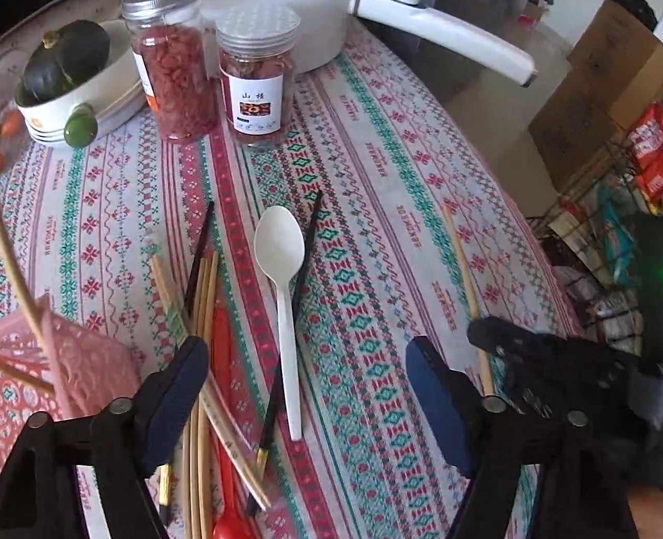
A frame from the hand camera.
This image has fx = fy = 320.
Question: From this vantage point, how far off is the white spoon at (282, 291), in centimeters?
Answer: approximately 21.8 centimeters

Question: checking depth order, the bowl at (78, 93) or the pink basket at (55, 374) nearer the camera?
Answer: the pink basket

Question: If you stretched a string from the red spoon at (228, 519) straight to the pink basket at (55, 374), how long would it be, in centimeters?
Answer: approximately 14.7 centimeters

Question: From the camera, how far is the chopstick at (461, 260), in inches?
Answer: approximately 10.2 inches

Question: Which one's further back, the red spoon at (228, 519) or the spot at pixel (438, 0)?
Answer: the spot at pixel (438, 0)

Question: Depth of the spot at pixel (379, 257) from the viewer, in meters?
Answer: approximately 0.250 meters

